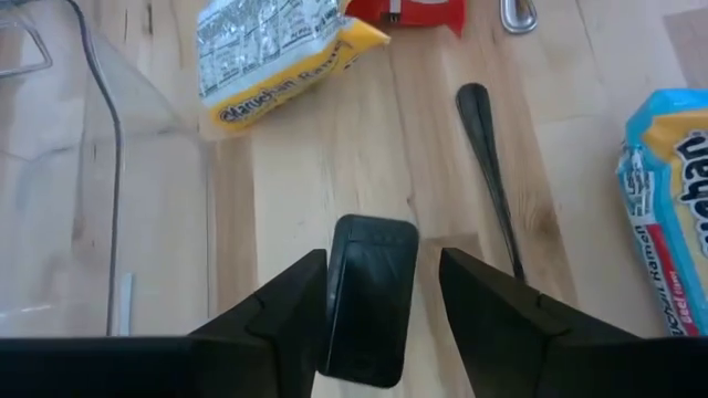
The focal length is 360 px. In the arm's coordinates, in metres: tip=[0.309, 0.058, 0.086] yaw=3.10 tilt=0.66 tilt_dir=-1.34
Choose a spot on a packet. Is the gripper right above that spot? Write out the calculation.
Packet: at (662, 170)
Spot straight below the gripper: (394, 269)
Offset right in the picture ≈ 0.113 m
Offset up in the picture ≈ 0.045 m
Picture right, in the arm's axes = (cos(yaw), sin(yaw)) = (cos(3.10), sin(3.10)) = (-0.999, 0.042)
Picture up, in the arm's axes = (-sin(yaw), cos(yaw)) = (-0.042, -0.999)
Move = offset right × picture right + offset up × picture up = 0.113 × (-0.999, 0.042) + 0.045 × (-0.042, -0.999) = (-0.115, -0.040) m
New position = tip + move = (0.309, 0.058) + (-0.115, -0.040) = (0.194, 0.018) m
Length of the move = √((-0.115)² + (-0.040)²) = 0.122 m
Lined up (within 0.02 m)? 0.122 ≥ 0.02, so no
